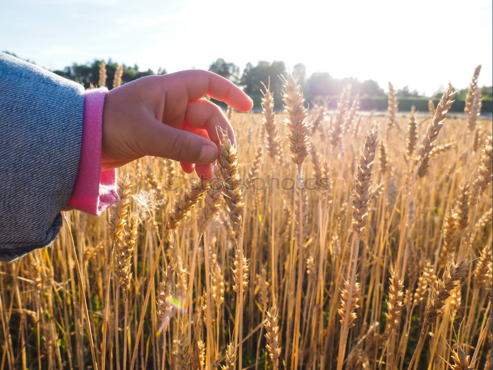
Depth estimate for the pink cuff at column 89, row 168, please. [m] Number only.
0.261
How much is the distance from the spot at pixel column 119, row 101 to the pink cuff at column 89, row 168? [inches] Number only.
2.0
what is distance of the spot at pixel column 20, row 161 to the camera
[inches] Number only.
9.3
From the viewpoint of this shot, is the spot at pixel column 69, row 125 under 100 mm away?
no
